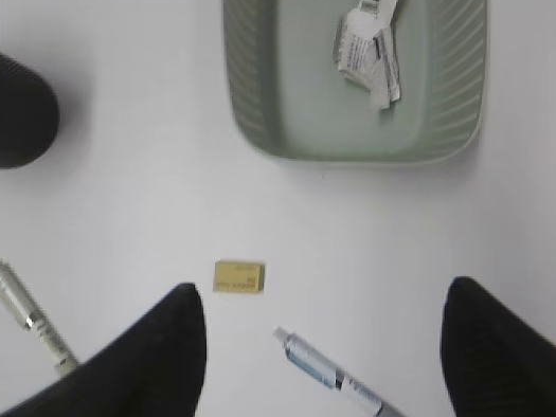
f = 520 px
which direction does the paper seen at (364, 54) need to be dragged to reach the yellow eraser seen at (235, 276), right or left?
left
To put the paper seen at (364, 54) at the yellow eraser seen at (235, 276), which way in the frame must it move? Answer with up or down.
down
Can you tell me if the yellow eraser seen at (235, 276) is narrow enough for a gripper that opens to 50mm?
Yes.
